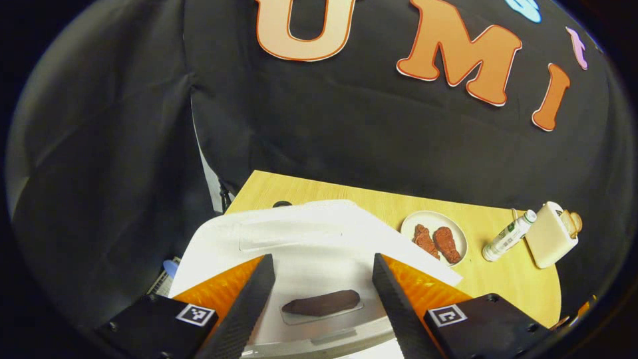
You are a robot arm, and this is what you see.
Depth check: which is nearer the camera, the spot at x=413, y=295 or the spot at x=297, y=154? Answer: the spot at x=413, y=295
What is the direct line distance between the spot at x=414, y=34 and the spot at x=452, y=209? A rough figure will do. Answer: about 59 cm
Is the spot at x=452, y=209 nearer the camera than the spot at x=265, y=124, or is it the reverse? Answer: the spot at x=452, y=209
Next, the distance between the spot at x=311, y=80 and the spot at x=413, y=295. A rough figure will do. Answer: about 60 cm
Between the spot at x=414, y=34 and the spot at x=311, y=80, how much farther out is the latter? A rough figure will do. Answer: about 17 cm
